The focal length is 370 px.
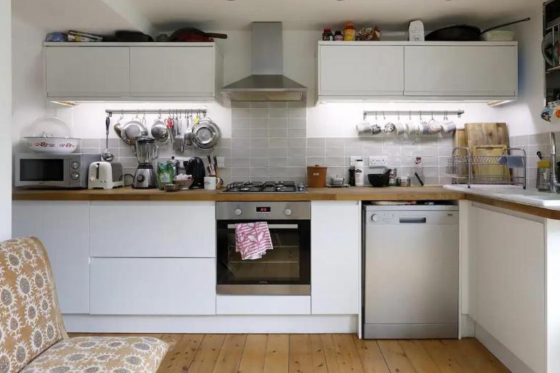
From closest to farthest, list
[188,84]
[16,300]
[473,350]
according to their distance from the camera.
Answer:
[16,300]
[473,350]
[188,84]

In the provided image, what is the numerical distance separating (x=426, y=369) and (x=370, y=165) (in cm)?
154

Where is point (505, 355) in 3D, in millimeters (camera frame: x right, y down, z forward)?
(1279, 959, 2109)

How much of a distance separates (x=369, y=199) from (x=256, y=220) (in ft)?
2.46

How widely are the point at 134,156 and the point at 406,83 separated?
2248mm

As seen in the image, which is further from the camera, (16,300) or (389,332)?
(389,332)

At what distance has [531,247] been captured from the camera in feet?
5.67

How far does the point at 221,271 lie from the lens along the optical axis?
2.50m

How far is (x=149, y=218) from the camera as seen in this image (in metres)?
2.46

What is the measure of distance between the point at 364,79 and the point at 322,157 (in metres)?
0.74

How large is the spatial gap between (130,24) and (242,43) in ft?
2.84

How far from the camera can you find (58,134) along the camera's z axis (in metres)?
2.95

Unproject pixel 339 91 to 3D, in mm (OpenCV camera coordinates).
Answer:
(441, -703, 2688)

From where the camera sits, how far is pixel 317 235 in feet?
8.02

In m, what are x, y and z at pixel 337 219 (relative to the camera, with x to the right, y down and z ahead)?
(0.38, 0.21, 2.44)

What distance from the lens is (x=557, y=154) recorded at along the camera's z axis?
233cm

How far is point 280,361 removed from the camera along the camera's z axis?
2.21 meters

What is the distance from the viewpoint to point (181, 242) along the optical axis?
8.10 ft

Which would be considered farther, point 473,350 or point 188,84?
point 188,84

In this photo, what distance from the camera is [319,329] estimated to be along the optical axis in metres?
2.54

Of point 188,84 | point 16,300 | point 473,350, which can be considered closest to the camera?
point 16,300

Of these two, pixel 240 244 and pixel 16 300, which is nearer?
pixel 16 300

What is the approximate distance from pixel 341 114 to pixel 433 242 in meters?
1.28
